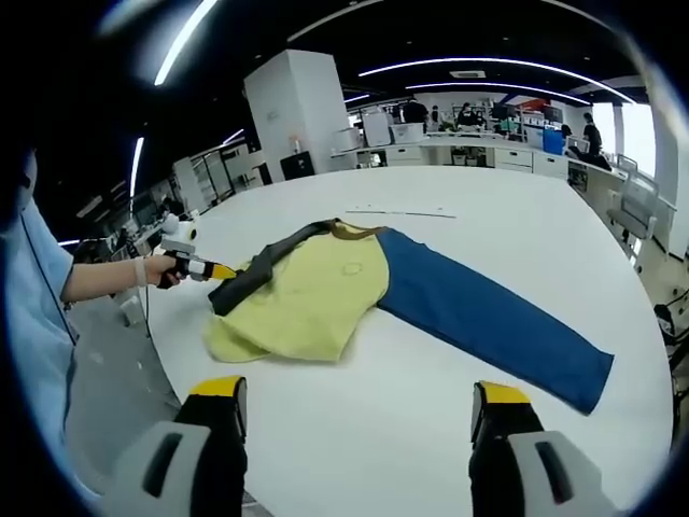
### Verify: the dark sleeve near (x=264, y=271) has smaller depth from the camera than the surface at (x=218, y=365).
No.

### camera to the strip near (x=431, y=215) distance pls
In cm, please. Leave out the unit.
48.0

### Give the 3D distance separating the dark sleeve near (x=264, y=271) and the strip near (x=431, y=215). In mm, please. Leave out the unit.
369

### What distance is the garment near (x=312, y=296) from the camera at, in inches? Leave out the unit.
12.9

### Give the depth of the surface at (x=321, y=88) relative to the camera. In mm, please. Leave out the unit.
2374

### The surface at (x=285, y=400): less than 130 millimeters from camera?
No.

